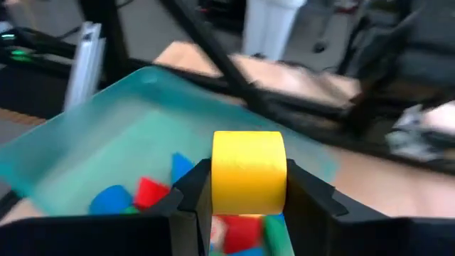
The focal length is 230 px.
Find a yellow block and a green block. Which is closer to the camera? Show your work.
Yellow block: at (249, 153), depth: about 9.2 cm
Green block: at (277, 235), depth: about 19.1 cm
Depths: 9.2 < 19.1
Closer to the camera: yellow block
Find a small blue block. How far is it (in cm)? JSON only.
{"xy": [182, 164], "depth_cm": 24.2}
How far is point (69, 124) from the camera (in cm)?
23.6
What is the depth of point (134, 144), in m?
0.289
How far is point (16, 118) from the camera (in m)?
0.299
